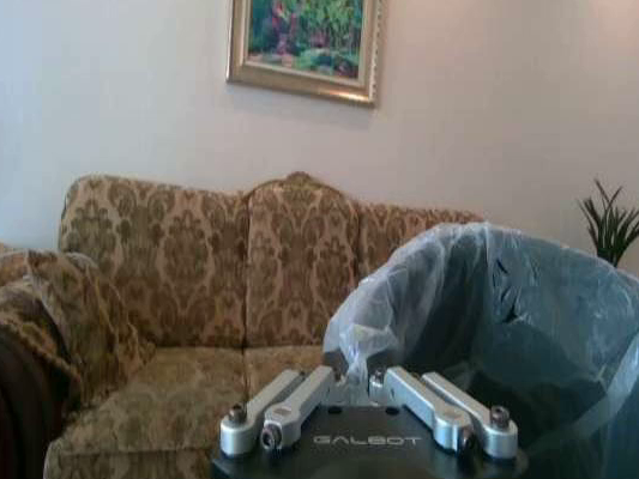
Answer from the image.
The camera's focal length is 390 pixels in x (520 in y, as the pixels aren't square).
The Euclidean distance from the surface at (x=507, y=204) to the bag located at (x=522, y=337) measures 2.46m.
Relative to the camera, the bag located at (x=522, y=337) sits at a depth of 0.24m.
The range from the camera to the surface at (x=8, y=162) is 1.78m.
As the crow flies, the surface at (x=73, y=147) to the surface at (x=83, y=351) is 0.98m.
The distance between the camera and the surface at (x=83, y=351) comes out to 1.17m.
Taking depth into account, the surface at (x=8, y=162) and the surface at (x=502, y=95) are 2.65m apart.
